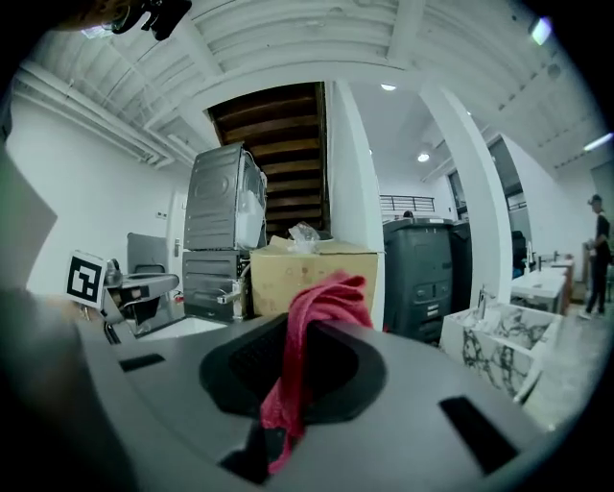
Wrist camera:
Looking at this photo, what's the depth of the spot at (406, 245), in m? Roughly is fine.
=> 0.81 metres
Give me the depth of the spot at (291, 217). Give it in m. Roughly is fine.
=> 2.39 metres
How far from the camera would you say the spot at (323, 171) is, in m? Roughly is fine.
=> 1.78 metres
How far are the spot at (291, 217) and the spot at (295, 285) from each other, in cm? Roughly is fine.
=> 194 centimetres
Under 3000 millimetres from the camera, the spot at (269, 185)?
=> Yes
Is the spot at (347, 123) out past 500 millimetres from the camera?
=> Yes
